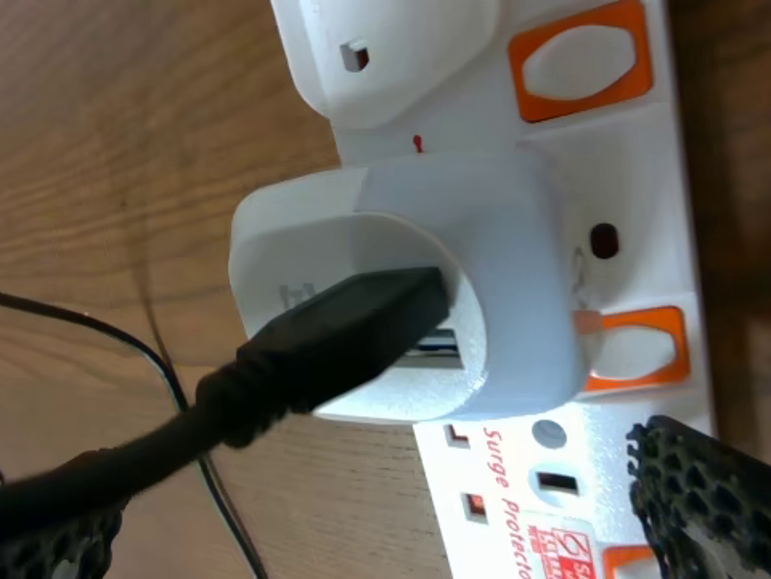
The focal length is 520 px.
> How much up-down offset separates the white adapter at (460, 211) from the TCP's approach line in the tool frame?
A correction of 50 mm up.
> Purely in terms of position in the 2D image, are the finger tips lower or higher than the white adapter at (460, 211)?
The finger tips are lower in the 2D image.
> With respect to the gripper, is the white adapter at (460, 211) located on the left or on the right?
Right for the white adapter at (460, 211).
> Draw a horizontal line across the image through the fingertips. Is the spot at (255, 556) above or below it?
The spot at (255, 556) appears below the fingertips in the image.
